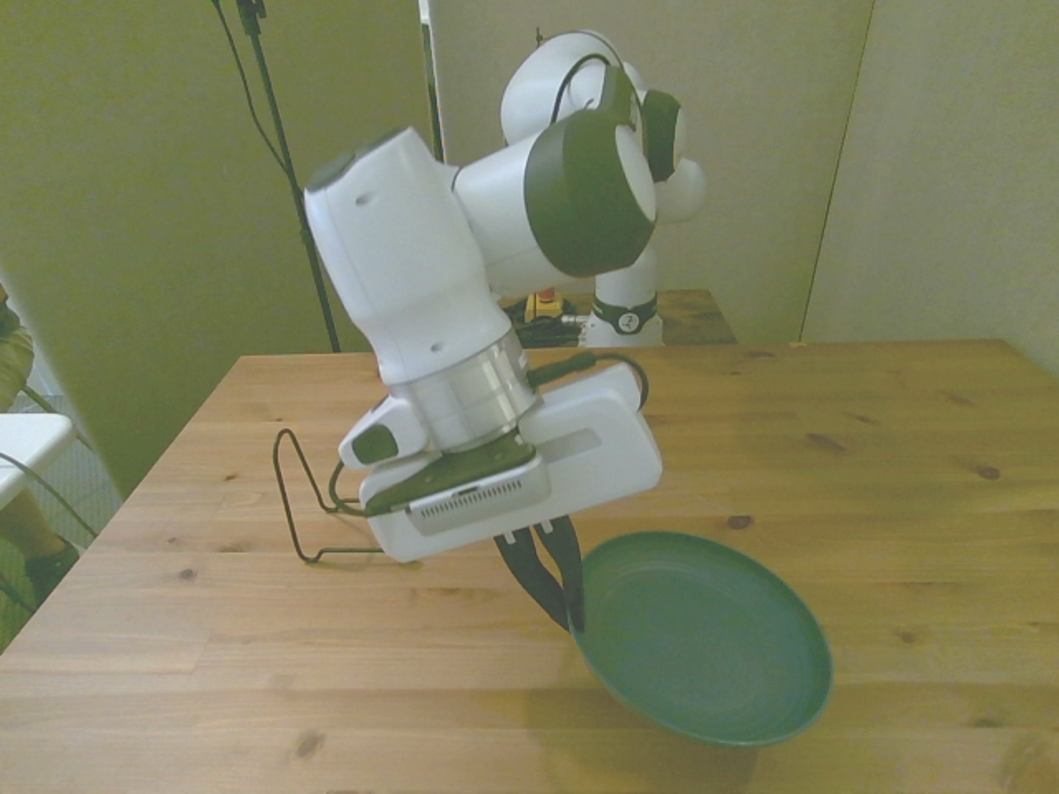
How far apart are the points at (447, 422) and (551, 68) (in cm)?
34.6
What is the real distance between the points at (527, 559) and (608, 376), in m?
0.14
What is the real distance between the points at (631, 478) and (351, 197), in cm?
23.1
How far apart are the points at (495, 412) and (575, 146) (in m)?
0.16
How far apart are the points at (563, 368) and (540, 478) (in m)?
0.07
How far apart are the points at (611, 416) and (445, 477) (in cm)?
11.8
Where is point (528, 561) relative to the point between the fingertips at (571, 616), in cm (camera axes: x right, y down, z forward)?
-3.1, -4.7, -2.6
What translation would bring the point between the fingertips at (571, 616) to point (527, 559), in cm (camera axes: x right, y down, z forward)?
-3.3, -4.8, -2.7
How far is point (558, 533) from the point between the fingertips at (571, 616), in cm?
8.0
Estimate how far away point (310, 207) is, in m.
0.36
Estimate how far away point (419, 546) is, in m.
0.45
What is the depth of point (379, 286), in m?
0.35
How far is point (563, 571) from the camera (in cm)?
44.7
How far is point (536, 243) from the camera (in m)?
0.40
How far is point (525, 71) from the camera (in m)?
0.57
